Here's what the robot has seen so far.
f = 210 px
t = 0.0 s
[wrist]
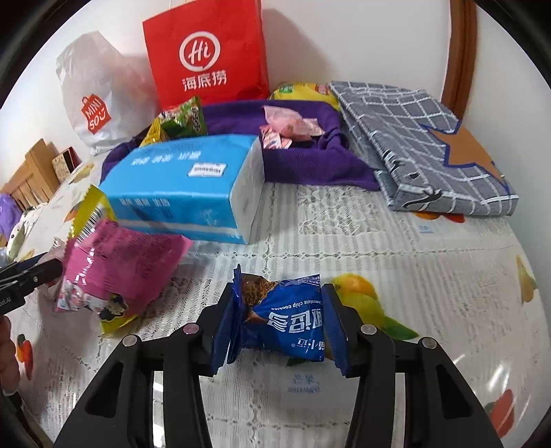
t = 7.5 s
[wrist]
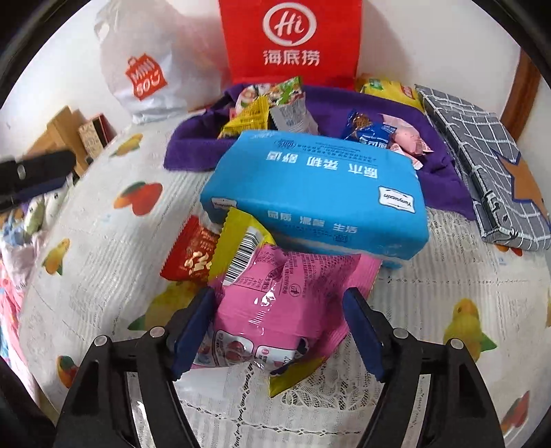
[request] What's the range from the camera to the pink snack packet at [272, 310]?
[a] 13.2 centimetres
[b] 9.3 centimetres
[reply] [b] 9.3 centimetres
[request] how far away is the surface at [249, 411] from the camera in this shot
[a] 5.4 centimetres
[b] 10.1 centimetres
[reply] [b] 10.1 centimetres
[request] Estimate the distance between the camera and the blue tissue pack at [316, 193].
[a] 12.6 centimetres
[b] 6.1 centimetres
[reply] [a] 12.6 centimetres
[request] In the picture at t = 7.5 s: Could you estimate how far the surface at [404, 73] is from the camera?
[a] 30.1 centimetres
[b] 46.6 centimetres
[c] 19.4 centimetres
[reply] [a] 30.1 centimetres
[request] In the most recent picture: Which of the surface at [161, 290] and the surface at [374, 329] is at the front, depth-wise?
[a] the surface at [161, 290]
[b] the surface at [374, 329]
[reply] [b] the surface at [374, 329]
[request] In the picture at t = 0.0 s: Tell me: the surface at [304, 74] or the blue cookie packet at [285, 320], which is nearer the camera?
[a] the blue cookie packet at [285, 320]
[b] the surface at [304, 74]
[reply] [a] the blue cookie packet at [285, 320]
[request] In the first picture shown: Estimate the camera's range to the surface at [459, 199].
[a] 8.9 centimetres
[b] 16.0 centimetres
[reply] [b] 16.0 centimetres
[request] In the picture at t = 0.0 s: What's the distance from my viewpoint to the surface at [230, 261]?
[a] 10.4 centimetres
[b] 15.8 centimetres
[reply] [b] 15.8 centimetres
